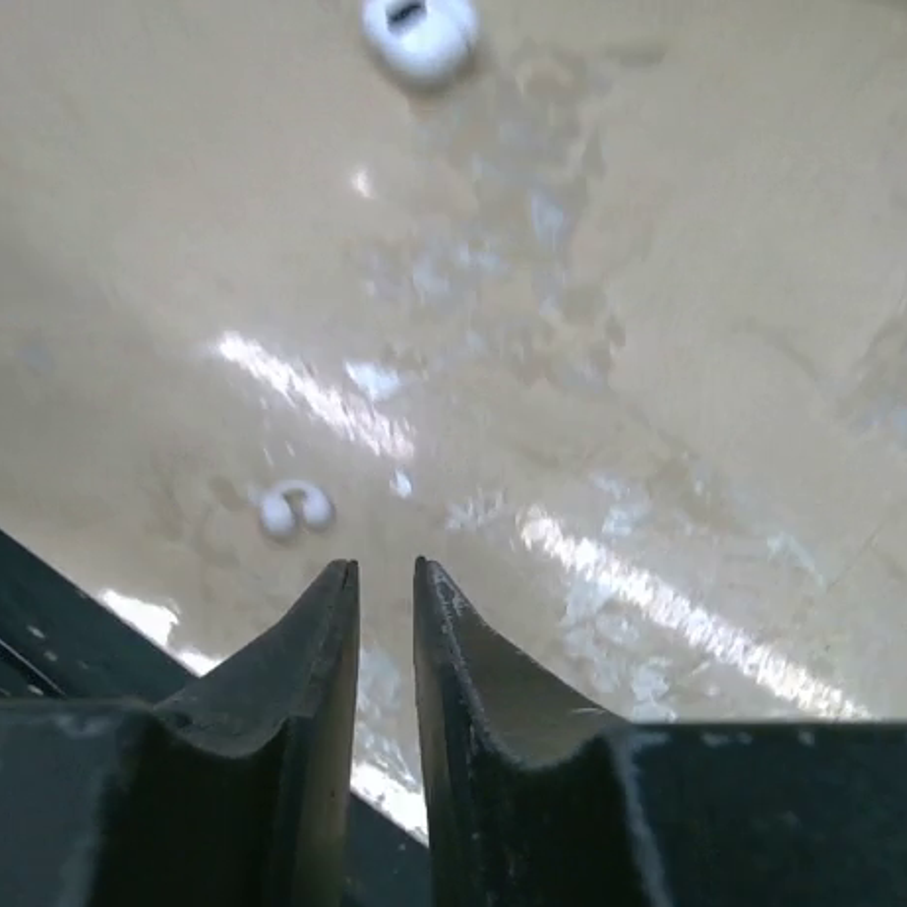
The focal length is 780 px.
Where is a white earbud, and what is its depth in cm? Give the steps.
Pixel: (423, 40)
Endpoints: (370, 43), (475, 43)
Span in pixels = 475 - 370 = 105 px
Real span ≈ 4.7 cm
Depth = focal length · real span / span in pixels = 780 · 4.7 / 105 = 34.9 cm
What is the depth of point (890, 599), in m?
0.273
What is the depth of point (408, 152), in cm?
34.8
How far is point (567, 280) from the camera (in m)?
0.321
